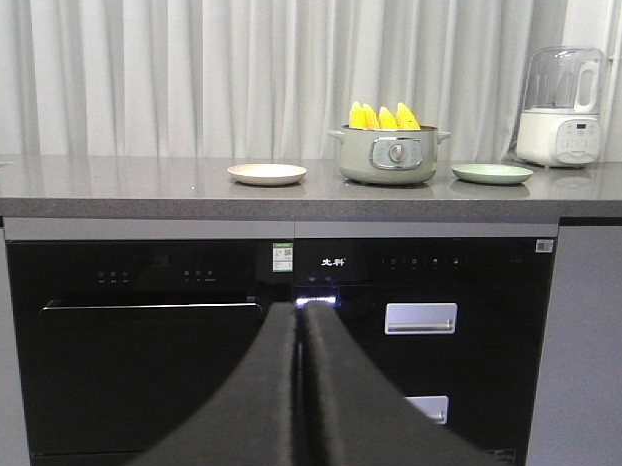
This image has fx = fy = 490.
Query: Of point (x=432, y=68) and point (x=327, y=386), which one is farther from the camera?
a) point (x=327, y=386)
b) point (x=432, y=68)
Result: b
Query: So how far is point (x=63, y=249) from point (x=432, y=68)?
a) 509.5 cm
b) 120.4 cm
c) 1048.0 cm
d) 247.7 cm
Result: b
Query: What depth does the camera see point (x=63, y=249) at?
a) 100.0 cm
b) 149.9 cm
Result: a
